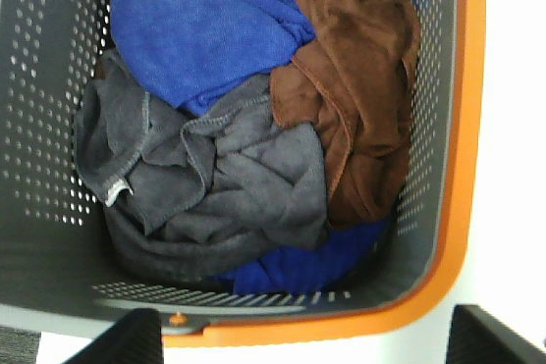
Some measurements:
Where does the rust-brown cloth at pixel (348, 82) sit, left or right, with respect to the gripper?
right
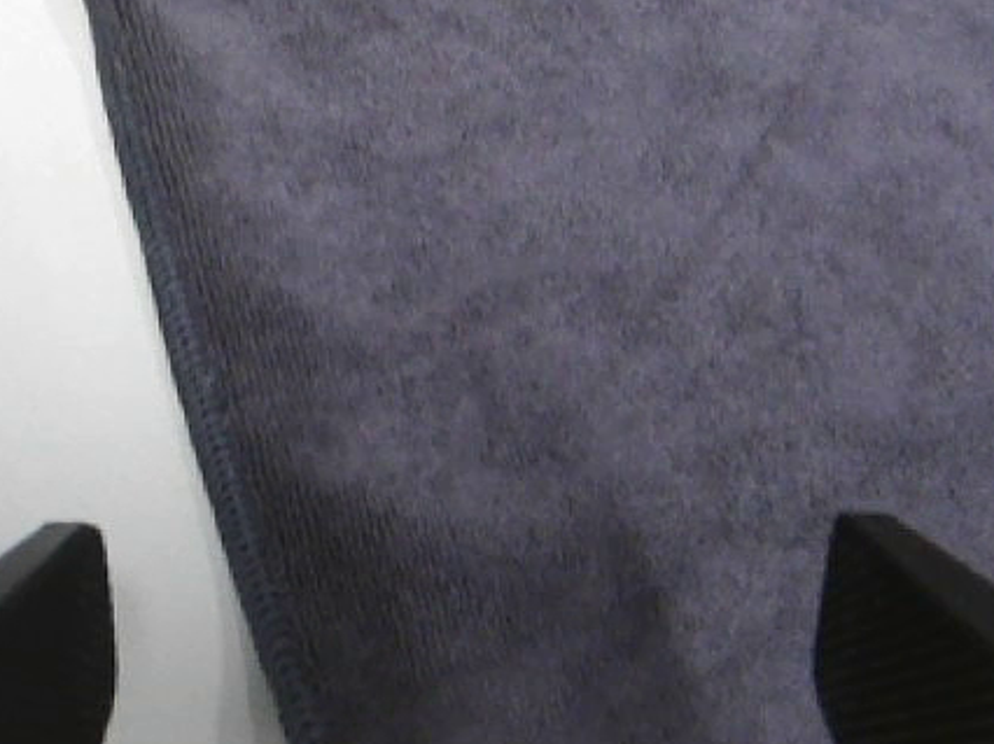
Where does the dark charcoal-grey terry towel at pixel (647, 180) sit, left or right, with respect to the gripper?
right
